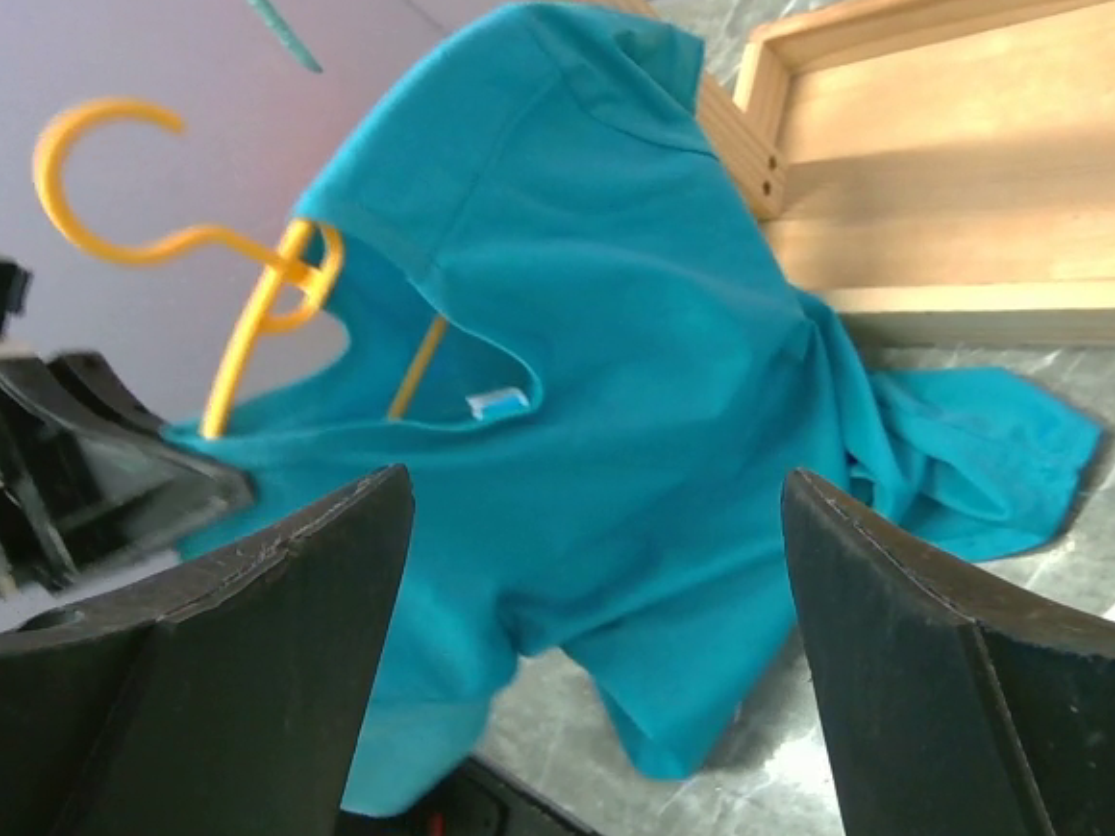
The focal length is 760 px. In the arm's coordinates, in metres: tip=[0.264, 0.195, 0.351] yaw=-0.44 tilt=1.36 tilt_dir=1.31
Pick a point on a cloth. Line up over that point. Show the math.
Cloth: at (631, 383)
Where the gripper would land: (1033, 638)
Offset right in the picture: about -0.113 m
Offset up in the picture: about 0.111 m
Picture right, in the arm's axes = (cos(yaw), sin(yaw)) = (cos(-0.44), sin(-0.44)) = (0.905, -0.426)
Picture up, in the arm's axes = (-sin(yaw), cos(yaw)) = (0.426, 0.905)
Move = offset right * picture right + offset up * picture up = -0.113 * (0.905, -0.426) + 0.111 * (0.426, 0.905) = (-0.055, 0.149) m
Target = tip + move = (0.264, 0.195) + (-0.055, 0.149) = (0.209, 0.344) m
Length of the move = sqrt((-0.055)^2 + 0.149^2) = 0.159 m
Lined up before the move (within 0.02 m)? 0.159 >= 0.02, so no
